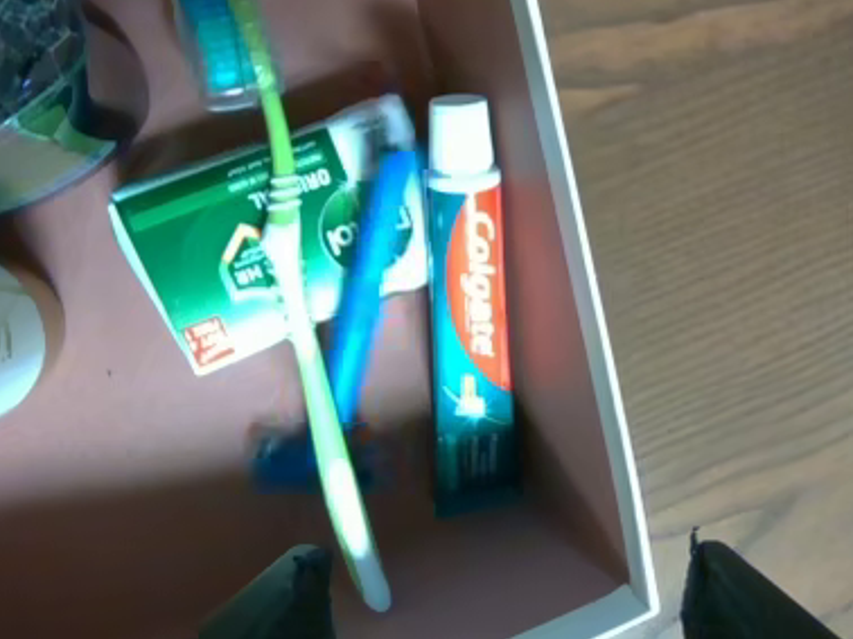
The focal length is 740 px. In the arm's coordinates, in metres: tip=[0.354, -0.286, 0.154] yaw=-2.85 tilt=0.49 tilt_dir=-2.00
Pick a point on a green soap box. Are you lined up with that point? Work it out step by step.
Green soap box: at (229, 256)
Where the gripper would land: (345, 394)
Error right in the image ≈ -0.032 m
Error up in the image ≈ 0.041 m
Image right, in the arm's axes = (cos(yaw), sin(yaw)) = (cos(-2.85), sin(-2.85)) = (-0.958, -0.287)
Image up, in the arm's axes = (-sin(yaw), cos(yaw)) = (0.287, -0.958)
Move = error right × image right + error up × image up = -0.032 × (-0.958, -0.287) + 0.041 × (0.287, -0.958) = (0.042, -0.030) m
New position = tip + move = (0.354, -0.286) + (0.042, -0.030) = (0.396, -0.316) m
Distance to move = √(0.042² + (-0.030)²) = 0.052 m
Lined up (within 0.02 m)? 0.052 ≥ 0.02, so no
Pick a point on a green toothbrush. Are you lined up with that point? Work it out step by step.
Green toothbrush: at (308, 346)
Where the gripper would land: (345, 394)
Error right in the image ≈ -0.011 m
Error up in the image ≈ 0.016 m
Image right, in the arm's axes = (cos(yaw), sin(yaw)) = (cos(-2.85), sin(-2.85)) = (-0.958, -0.287)
Image up, in the arm's axes = (-sin(yaw), cos(yaw)) = (0.287, -0.958)
Move = error right × image right + error up × image up = -0.011 × (-0.958, -0.287) + 0.016 × (0.287, -0.958) = (0.015, -0.012) m
New position = tip + move = (0.354, -0.286) + (0.015, -0.012) = (0.369, -0.298) m
Distance to move = √(0.015² + (-0.012)²) = 0.019 m
Lined up (within 0.02 m)? 0.019 < 0.02, so yes
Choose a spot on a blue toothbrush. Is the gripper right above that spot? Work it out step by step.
Blue toothbrush: at (357, 303)
Where the gripper would land: (345, 394)
Error right in the image ≈ 0.004 m
Error up in the image ≈ 0.027 m
Image right, in the arm's axes = (cos(yaw), sin(yaw)) = (cos(-2.85), sin(-2.85)) = (-0.958, -0.287)
Image up, in the arm's axes = (-sin(yaw), cos(yaw)) = (0.287, -0.958)
Move = error right × image right + error up × image up = 0.004 × (-0.958, -0.287) + 0.027 × (0.287, -0.958) = (0.004, -0.027) m
New position = tip + move = (0.354, -0.286) + (0.004, -0.027) = (0.358, -0.313) m
Distance to move = √(0.004² + (-0.027)²) = 0.027 m
Lined up (within 0.02 m)? 0.027 ≥ 0.02, so no
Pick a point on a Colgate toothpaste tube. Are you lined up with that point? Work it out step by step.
Colgate toothpaste tube: at (468, 303)
Where the gripper would land: (345, 394)
Error right in the image ≈ 0.035 m
Error up in the image ≈ 0.027 m
Image right, in the arm's axes = (cos(yaw), sin(yaw)) = (cos(-2.85), sin(-2.85)) = (-0.958, -0.287)
Image up, in the arm's axes = (-sin(yaw), cos(yaw)) = (0.287, -0.958)
Move = error right × image right + error up × image up = 0.035 × (-0.958, -0.287) + 0.027 × (0.287, -0.958) = (-0.026, -0.036) m
New position = tip + move = (0.354, -0.286) + (-0.026, -0.036) = (0.328, -0.322) m
Distance to move = √((-0.026)² + (-0.036)²) = 0.044 m
Lined up (within 0.02 m)? 0.044 ≥ 0.02, so no
